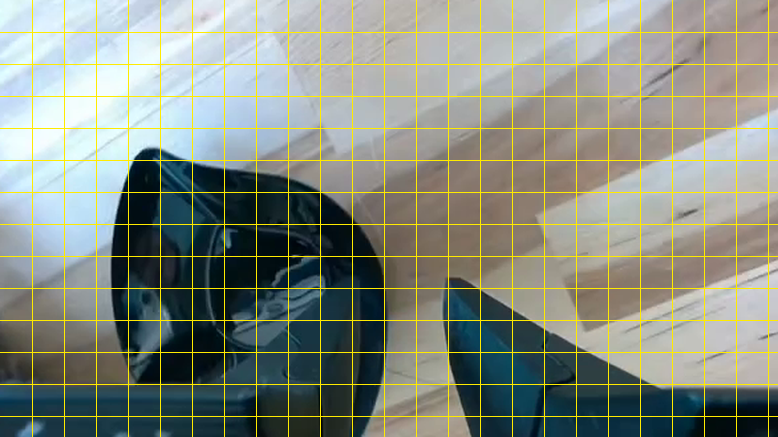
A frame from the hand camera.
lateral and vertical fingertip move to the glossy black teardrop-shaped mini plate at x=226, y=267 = 5 centimetres to the left, 0 centimetres up
